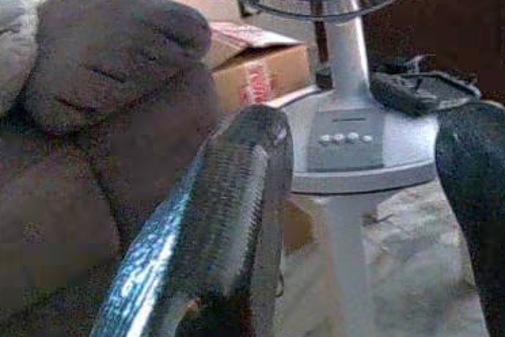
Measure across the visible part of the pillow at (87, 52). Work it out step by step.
Actual size: about 24.8 cm
Endpoints: (25, 88), (174, 3)
Apparent size = sqrt((174 - 25)^2 + (88 - 3)^2) = 172 px
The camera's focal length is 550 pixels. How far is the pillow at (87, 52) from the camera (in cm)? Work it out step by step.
Depth = focal length * actual size / apparent size = 550 * 24.8 / 172 = 79.3 cm
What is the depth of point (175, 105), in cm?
86.8
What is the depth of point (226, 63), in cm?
100.9
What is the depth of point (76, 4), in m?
0.92
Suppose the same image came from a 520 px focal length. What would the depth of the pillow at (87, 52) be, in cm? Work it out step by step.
Depth = focal length * actual size / apparent size = 520 * 24.8 / 172 = 75.0 cm
